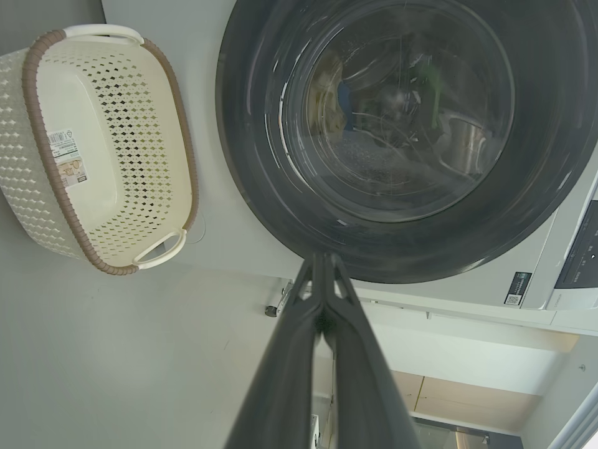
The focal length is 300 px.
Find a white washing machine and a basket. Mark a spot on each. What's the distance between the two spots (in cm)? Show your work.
White washing machine: at (410, 144), depth ≈ 45.8 cm
Basket: at (78, 113), depth ≈ 44.7 cm
Gap across the image ≈ 50.9 cm
Depth gap = 45.8 - 44.7 = 1.1 cm
Straight-line distance = √(gap across the image² + depth gap²) = √(50.9² + 1.1²) = 50.9 cm
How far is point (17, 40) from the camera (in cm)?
36.0
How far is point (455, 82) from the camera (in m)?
0.410
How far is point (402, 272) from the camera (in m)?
0.470
